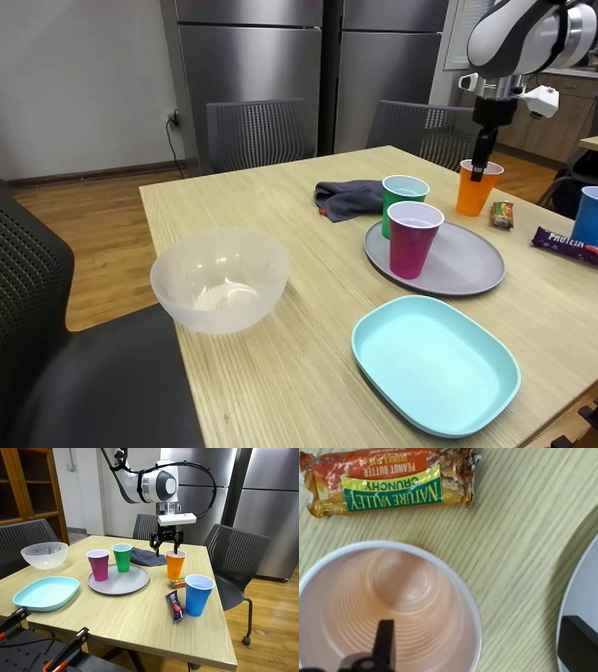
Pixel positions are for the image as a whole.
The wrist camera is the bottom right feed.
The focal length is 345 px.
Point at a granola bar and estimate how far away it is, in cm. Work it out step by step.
Location: (392, 477)
Endpoints: (305, 485), (474, 470)
Size in pixels = sqrt((474 - 305)^2 + (485 - 470)^2) = 170 px
Actual size: about 11.8 cm
Distance from the camera = focal length * actual size / size in pixels = 345 * 11.8 / 170 = 23.9 cm
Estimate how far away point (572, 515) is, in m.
0.254
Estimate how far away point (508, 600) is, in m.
0.275
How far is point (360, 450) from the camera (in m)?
0.237
